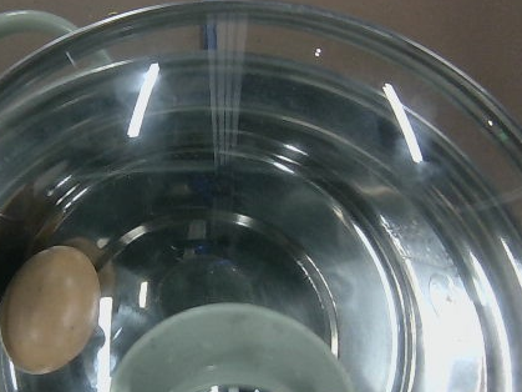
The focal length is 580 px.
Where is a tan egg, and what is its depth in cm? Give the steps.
Pixel: (49, 306)
Edges: (25, 369), (73, 249)
Apparent span = √((73 − 25)² + (369 − 249)²) = 129 px
Actual span ≈ 5.5 cm
Distance = focal length × actual span ÷ apparent span = 580 × 5.5 ÷ 129 = 24.7 cm
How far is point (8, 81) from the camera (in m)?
0.191
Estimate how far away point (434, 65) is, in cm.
18.6
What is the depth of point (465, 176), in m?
0.199
